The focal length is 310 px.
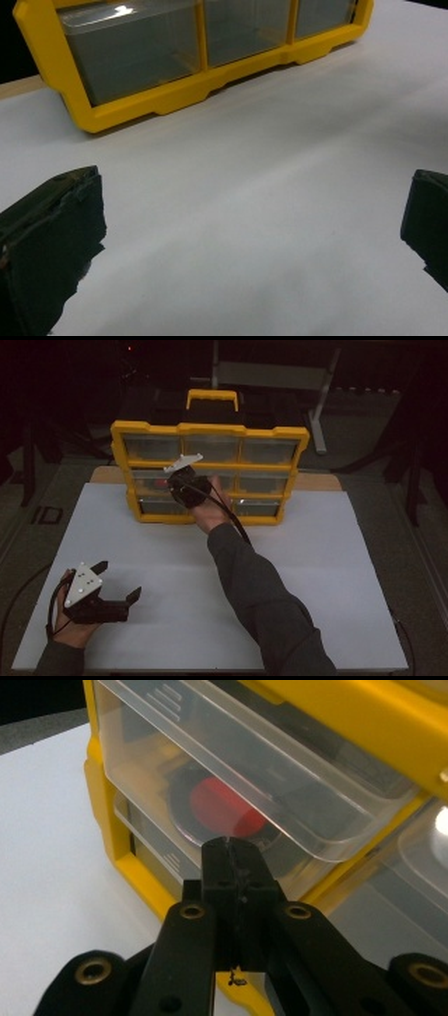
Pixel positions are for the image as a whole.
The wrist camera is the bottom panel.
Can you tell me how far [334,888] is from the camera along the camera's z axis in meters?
0.09

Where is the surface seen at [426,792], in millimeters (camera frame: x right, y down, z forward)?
(42, -12, 67)

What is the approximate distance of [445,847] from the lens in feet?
0.22

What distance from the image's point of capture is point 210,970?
0.182 feet

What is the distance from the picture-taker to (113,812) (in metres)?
0.19

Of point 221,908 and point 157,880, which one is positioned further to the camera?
point 157,880

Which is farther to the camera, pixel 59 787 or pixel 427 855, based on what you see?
pixel 59 787

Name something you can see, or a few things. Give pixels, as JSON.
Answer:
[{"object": "clear drawer", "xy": [230, 757]}]

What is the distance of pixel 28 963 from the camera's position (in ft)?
0.67

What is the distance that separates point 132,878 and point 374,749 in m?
0.20

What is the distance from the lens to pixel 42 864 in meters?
0.25

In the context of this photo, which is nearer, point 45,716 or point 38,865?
point 38,865

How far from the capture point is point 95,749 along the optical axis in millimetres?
156

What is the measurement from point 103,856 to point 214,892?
0.691 feet

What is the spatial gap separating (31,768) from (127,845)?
16.4 centimetres

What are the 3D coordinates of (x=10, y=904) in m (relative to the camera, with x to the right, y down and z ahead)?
(-0.167, 0.045, 0.223)

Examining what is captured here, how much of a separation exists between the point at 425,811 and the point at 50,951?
0.24m

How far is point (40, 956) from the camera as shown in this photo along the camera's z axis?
0.21 meters
